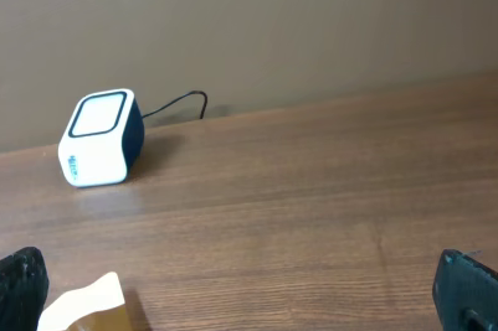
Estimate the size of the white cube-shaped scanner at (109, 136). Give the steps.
Real span ≈ 10.9 cm
Edges: (59, 142), (143, 133)
Span in pixels = √((143 - 59)² + (142 - 133)²) = 84 px
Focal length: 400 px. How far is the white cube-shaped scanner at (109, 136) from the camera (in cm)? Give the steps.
Distance = focal length · real span / span in pixels = 400 · 10.9 / 84 = 51.9 cm
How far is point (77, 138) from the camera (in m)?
0.517
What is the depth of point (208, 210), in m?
0.430
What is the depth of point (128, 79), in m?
0.637
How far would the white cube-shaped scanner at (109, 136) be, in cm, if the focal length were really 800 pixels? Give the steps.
Distance = focal length · real span / span in pixels = 800 · 10.9 / 84 = 103.8 cm
